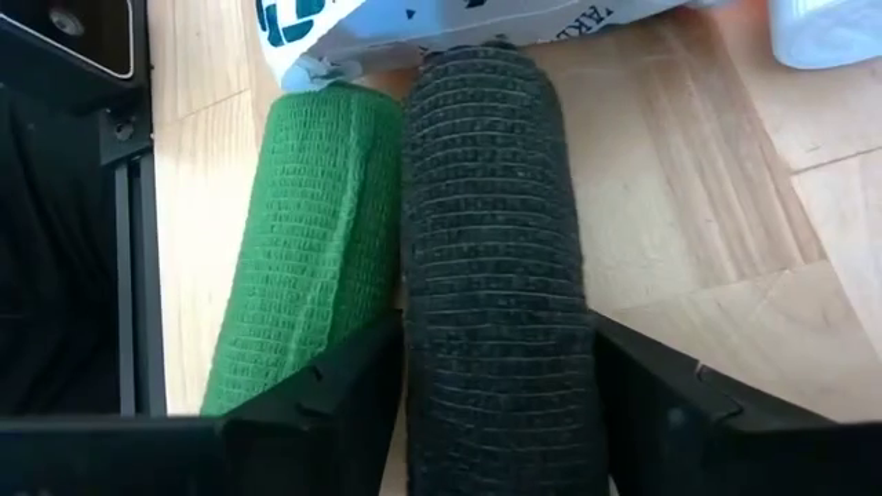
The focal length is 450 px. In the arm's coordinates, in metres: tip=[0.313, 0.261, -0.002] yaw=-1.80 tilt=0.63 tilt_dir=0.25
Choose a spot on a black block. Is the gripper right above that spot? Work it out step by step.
Black block: at (489, 360)
Going straight down, the gripper lands at: (486, 325)
Gap right in the picture ≈ 0.007 m
Gap up in the picture ≈ -0.007 m
Picture right, in the arm's axes = (cos(yaw), sin(yaw)) = (cos(-1.80), sin(-1.80)) = (-0.227, -0.974)
Picture up, in the arm's axes = (-sin(yaw), cos(yaw)) = (0.974, -0.227)
Move = gap right * picture right + gap up * picture up = 0.007 * (-0.227, -0.974) + (-0.007) * (0.974, -0.227) = (-0.008, -0.005) m
Goal = tip + move = (0.313, 0.261) + (-0.008, -0.005) = (0.305, 0.256) m
Length of the move = sqrt((-0.008)^2 + (-0.005)^2) = 0.009 m
Lined up (within 0.02 m)? 0.009 < 0.02, so yes
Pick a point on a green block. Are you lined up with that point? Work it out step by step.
Green block: at (310, 234)
Going straight down, the gripper lands at: (486, 325)
Gap right in the picture ≈ -0.030 m
Gap up in the picture ≈ 0.019 m
Picture right, in the arm's axes = (cos(yaw), sin(yaw)) = (cos(-1.80), sin(-1.80)) = (-0.227, -0.974)
Picture up, in the arm's axes = (-sin(yaw), cos(yaw)) = (0.974, -0.227)
Move = gap right * picture right + gap up * picture up = -0.030 * (-0.227, -0.974) + 0.019 * (0.974, -0.227) = (0.025, 0.025) m
Goal = tip + move = (0.313, 0.261) + (0.025, 0.025) = (0.338, 0.286) m
Length of the move = sqrt(0.025^2 + 0.025^2) = 0.035 m
Lined up (within 0.02 m)? 0.035 >= 0.02, so no
